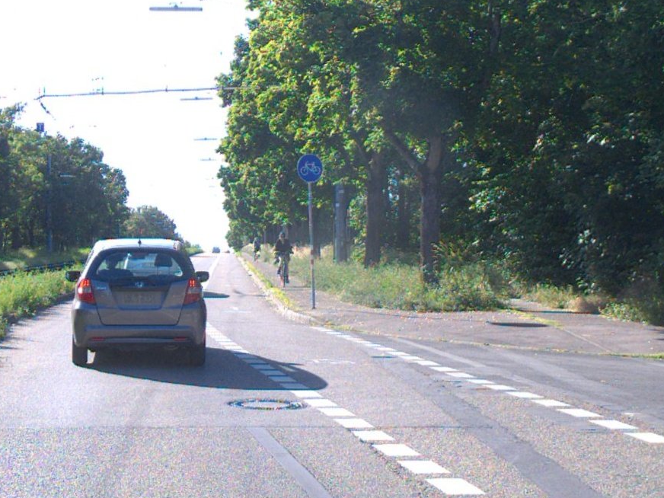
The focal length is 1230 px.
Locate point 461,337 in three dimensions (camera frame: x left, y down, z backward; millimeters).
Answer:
(-2090, 1373, -20395)

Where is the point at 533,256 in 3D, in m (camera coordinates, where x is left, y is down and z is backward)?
(-5.04, 0.18, -31.76)

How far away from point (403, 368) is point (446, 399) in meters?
2.96

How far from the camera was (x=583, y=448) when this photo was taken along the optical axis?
9367 millimetres

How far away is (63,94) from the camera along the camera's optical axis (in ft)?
156

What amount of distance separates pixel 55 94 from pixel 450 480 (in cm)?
4182

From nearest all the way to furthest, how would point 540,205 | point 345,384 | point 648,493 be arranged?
1. point 648,493
2. point 345,384
3. point 540,205

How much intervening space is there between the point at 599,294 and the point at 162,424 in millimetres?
17778

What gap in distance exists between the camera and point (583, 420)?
1080 centimetres

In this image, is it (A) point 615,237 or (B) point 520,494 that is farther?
(A) point 615,237

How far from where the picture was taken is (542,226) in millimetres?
31577

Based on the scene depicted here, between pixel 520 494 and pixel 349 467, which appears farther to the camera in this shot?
pixel 349 467

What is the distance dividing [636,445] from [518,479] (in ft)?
6.21

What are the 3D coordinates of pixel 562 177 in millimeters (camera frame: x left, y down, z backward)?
(-5009, -1498, -27634)

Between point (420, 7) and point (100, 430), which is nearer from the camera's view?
point (100, 430)

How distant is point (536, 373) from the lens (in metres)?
14.9

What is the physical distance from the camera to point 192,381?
1299cm

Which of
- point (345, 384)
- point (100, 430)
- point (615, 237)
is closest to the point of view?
point (100, 430)

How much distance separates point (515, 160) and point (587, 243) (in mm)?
9037

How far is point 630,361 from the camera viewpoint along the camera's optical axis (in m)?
16.7

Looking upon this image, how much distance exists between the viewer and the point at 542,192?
31734 mm

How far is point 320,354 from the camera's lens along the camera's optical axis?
651 inches

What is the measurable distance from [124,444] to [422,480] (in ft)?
7.72
